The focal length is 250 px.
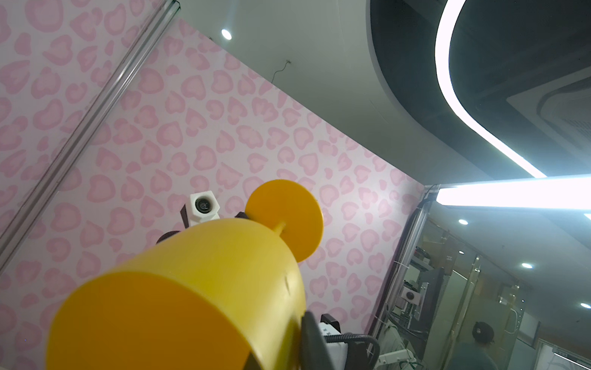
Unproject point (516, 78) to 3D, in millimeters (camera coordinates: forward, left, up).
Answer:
(1800, -1527, 689)

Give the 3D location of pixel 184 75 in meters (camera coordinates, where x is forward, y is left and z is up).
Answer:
(0.751, 0.338, 0.310)

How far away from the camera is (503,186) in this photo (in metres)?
0.68

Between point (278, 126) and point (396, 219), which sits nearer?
point (278, 126)

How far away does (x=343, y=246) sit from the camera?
0.86m

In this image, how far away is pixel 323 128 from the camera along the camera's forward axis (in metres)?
0.88

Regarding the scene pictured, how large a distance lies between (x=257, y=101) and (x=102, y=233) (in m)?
0.57

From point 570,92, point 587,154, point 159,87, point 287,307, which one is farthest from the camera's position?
point 587,154

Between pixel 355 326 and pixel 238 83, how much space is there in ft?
2.74

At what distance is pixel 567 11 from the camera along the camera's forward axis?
146.0 cm

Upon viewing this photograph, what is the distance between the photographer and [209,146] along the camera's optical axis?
76.5cm

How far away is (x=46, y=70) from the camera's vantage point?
1.593ft

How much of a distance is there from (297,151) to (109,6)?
1.916 feet

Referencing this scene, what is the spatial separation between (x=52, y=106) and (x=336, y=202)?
78.4 centimetres

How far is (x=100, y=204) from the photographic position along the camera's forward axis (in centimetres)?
67.2

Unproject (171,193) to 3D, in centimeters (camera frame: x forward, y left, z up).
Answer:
(72.6, 36.4, -2.2)

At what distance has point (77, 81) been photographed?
0.57m

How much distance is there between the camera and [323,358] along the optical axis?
0.07 metres

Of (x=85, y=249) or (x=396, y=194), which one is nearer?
(x=85, y=249)

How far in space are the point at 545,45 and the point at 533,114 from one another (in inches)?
17.66

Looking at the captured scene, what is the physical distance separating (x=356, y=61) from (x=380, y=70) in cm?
22.8

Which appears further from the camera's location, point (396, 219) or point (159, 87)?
point (396, 219)

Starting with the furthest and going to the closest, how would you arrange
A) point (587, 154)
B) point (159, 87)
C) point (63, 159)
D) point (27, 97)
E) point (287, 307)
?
1. point (587, 154)
2. point (159, 87)
3. point (63, 159)
4. point (27, 97)
5. point (287, 307)
